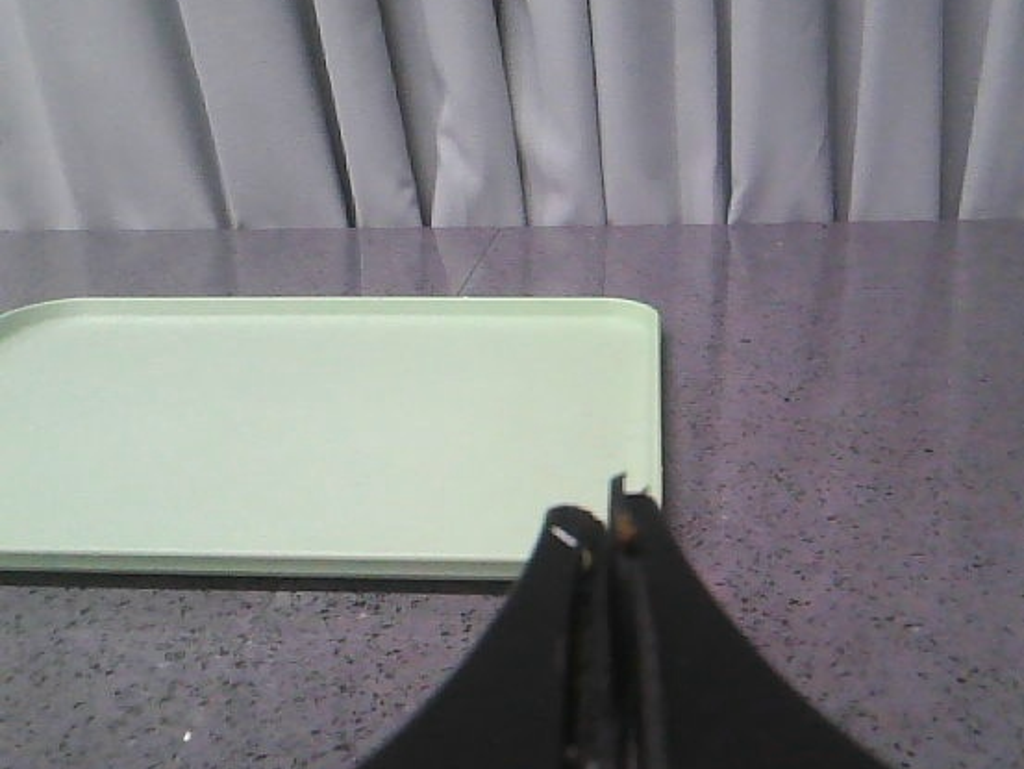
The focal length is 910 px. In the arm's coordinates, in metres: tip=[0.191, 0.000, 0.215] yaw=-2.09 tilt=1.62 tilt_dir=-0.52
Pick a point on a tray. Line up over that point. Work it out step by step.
Tray: at (315, 427)
Spot straight below the gripper: below the image
Gap right in the image ≈ -0.133 m
Gap up in the image ≈ 0.269 m
Image right, in the arm's axes = (cos(yaw), sin(yaw)) = (cos(-2.09), sin(-2.09)) = (-0.496, -0.868)
Image up, in the arm's axes = (-sin(yaw), cos(yaw)) = (0.868, -0.496)
Move = gap right * image right + gap up * image up = -0.133 * (-0.496, -0.868) + 0.269 * (0.868, -0.496) = (0.299, -0.018) m
New position = tip + move = (0.191, 0.000) + (0.299, -0.018) = (0.490, -0.018) m
Length of the move = sqrt(0.299^2 + (-0.018)^2) = 0.300 m
Lined up before the move (within 0.02 m)? 0.300 >= 0.02, so no
